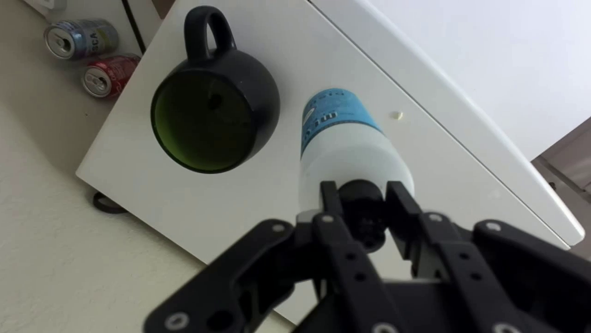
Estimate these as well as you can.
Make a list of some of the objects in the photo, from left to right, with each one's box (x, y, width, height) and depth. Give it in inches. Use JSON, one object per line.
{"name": "silver soda can", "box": [44, 19, 75, 41], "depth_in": 21.9}
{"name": "red soda can", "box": [82, 54, 58, 44], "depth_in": 22.5}
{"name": "black ring", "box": [92, 191, 36, 23], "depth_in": 17.8}
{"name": "black mug", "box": [151, 6, 129, 167], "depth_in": 14.3}

